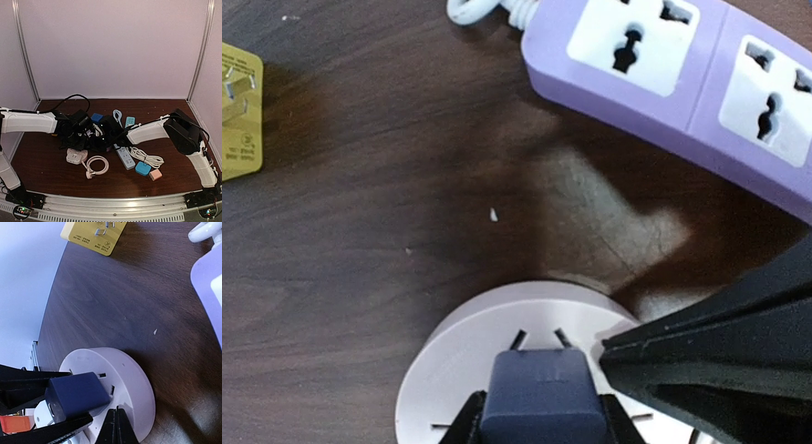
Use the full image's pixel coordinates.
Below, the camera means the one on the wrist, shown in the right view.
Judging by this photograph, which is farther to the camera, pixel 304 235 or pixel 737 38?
pixel 304 235

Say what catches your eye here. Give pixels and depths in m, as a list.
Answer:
- round pink socket (452, 368): 0.108 m

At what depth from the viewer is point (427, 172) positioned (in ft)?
0.469

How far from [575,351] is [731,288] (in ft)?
0.161

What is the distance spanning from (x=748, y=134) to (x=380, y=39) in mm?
147

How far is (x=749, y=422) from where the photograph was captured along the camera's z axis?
0.244ft

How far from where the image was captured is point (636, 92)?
0.100 meters

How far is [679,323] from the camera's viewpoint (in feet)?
0.270

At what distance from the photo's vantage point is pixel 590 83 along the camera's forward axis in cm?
10.2

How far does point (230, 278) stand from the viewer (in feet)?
0.545

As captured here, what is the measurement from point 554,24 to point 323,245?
131 millimetres

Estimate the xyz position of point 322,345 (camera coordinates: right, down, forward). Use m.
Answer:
(-0.095, 0.060, 0.158)

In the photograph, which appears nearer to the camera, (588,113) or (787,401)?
(787,401)

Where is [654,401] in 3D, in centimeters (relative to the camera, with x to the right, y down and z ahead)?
(3.7, 4.9, 9.0)

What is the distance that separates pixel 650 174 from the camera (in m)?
0.130

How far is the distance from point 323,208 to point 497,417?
124 mm

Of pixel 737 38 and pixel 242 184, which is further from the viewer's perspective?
pixel 242 184

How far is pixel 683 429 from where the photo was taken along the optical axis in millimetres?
106
